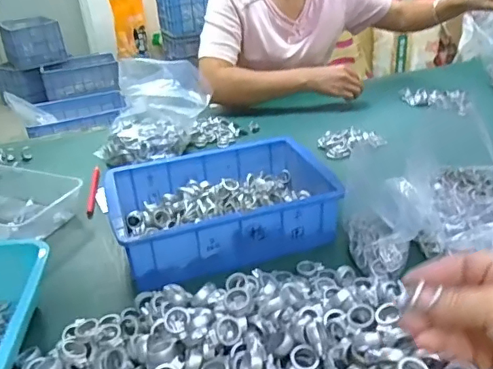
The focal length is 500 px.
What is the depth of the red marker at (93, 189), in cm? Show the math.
Opposite edges: (97, 166), (88, 219)
Actual span across the view ≈ 9.2 cm
Span in pixels = √((97 − 88)² + (219 − 166)²) = 54 px
Distance = focal length × actual span ÷ span in pixels = 500 × 9.2 ÷ 54 = 85.2 cm
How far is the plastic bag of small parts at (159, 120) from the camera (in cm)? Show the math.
Opposite edges: (94, 154), (195, 67)
Actual span across the view ≈ 25.5 cm
Span in pixels = √((195 − 94)² + (154 − 67)²) = 133 px
Distance = focal length × actual span ÷ span in pixels = 500 × 25.5 ÷ 133 = 95.9 cm
